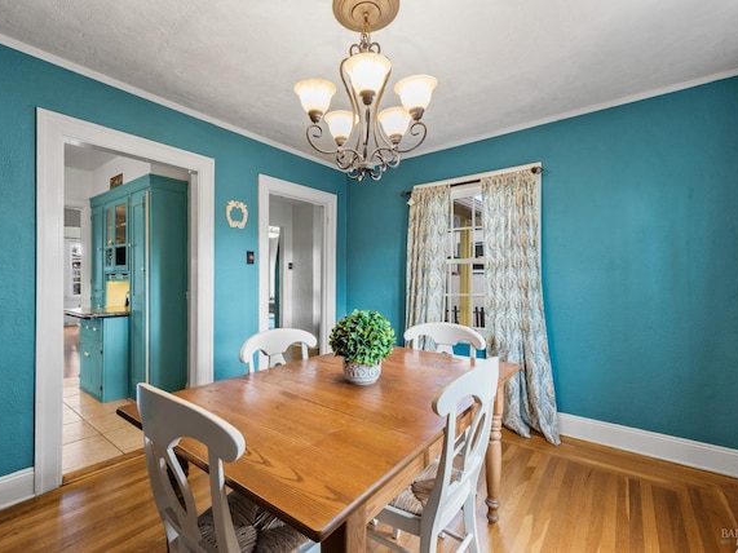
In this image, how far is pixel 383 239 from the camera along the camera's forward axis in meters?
3.91

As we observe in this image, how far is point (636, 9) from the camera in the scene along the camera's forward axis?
174 cm

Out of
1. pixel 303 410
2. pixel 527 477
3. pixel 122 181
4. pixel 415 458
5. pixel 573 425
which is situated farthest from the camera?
pixel 122 181

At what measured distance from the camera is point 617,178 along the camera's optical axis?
106 inches

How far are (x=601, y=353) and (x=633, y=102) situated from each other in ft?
6.15

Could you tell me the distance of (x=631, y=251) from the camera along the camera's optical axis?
2.63 meters

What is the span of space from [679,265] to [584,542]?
1.90m

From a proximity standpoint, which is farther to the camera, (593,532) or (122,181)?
(122,181)

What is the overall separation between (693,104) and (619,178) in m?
0.58

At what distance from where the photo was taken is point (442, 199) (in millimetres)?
3425

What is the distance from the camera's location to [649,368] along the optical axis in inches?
101

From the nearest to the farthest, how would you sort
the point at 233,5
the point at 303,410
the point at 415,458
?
the point at 415,458 < the point at 303,410 < the point at 233,5

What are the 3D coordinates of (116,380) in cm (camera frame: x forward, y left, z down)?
(335, 256, 105)

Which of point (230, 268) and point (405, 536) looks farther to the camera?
point (230, 268)

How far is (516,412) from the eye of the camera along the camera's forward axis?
2.87 meters

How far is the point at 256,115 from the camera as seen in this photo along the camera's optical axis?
275 centimetres

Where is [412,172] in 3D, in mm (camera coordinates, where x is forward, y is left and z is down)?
(3700, -456, -1111)

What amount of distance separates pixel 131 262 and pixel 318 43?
3.00 metres

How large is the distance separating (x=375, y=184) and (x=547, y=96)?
1.89 meters

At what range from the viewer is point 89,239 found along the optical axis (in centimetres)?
500

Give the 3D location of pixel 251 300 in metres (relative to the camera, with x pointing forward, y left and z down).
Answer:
(3.11, 1.09, 0.22)

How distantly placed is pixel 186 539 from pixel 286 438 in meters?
0.39

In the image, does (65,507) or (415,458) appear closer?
(415,458)
